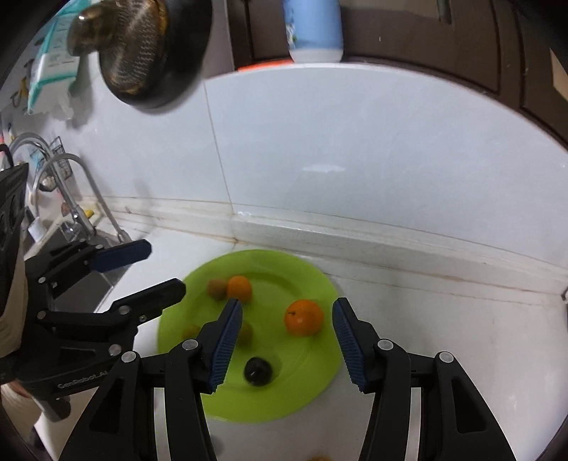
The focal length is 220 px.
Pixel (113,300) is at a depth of 272 mm.
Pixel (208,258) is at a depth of 326 mm.
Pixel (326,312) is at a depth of 228 mm.
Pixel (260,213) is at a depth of 312 mm.
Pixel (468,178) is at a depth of 172 mm.
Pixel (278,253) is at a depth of 291 mm.
